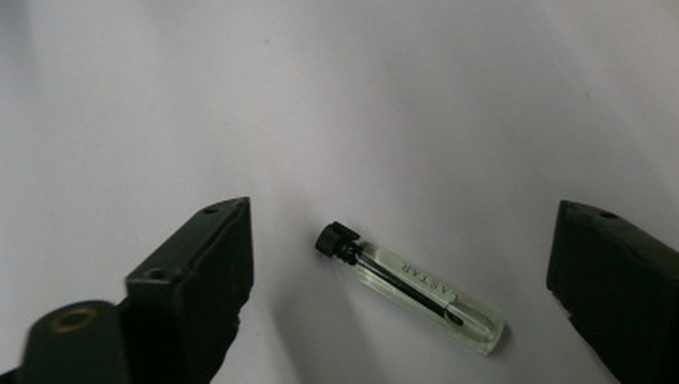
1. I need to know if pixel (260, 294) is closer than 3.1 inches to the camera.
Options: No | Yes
No
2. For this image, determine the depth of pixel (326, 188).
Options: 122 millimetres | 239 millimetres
122 millimetres
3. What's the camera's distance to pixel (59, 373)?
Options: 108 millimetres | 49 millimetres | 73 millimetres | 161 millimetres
49 millimetres
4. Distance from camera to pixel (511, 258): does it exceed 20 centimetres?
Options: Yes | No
No
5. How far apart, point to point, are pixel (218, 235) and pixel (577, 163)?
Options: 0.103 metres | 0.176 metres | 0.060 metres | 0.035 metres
0.103 metres
